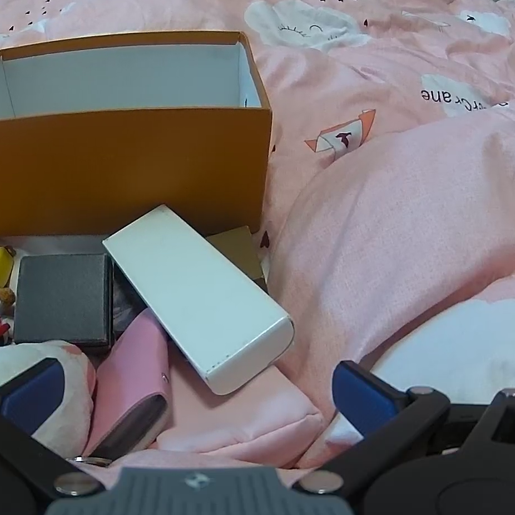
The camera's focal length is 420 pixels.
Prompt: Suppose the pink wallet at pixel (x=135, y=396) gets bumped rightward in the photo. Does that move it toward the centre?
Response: yes

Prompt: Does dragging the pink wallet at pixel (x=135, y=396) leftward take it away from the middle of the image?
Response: yes

